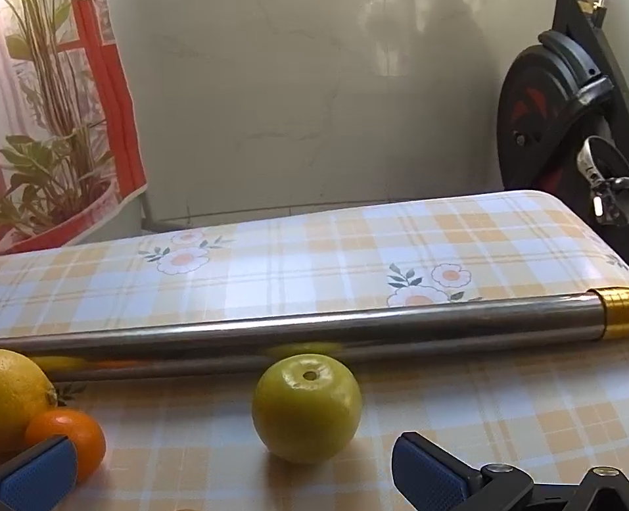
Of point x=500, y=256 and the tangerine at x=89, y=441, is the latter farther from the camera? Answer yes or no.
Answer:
No
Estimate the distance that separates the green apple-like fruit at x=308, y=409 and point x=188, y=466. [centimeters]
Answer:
That's roughly 6.5 cm.
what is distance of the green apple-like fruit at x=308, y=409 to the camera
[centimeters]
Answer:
18.4 cm.
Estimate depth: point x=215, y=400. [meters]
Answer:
Maybe 0.232 m.
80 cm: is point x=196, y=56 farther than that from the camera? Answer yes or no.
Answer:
Yes
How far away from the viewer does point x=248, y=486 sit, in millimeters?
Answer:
About 191 mm from the camera.
